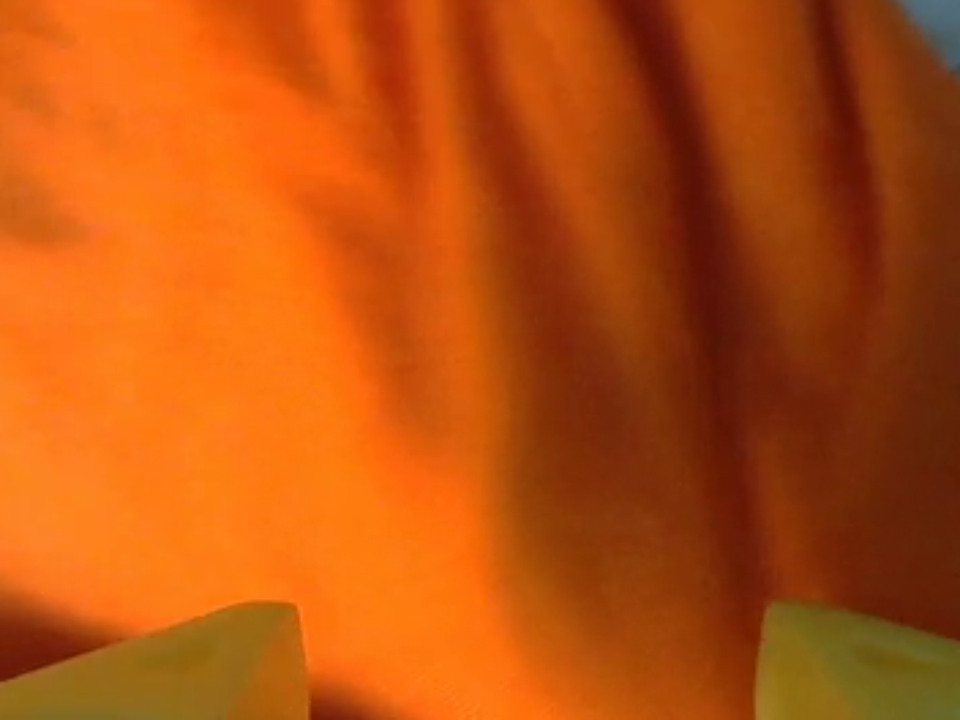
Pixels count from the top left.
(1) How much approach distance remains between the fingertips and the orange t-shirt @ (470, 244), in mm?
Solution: 25 mm
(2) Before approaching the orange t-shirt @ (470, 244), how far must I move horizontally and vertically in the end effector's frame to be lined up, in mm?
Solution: left: 6 mm; up: 28 mm
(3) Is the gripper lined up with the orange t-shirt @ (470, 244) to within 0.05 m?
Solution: yes
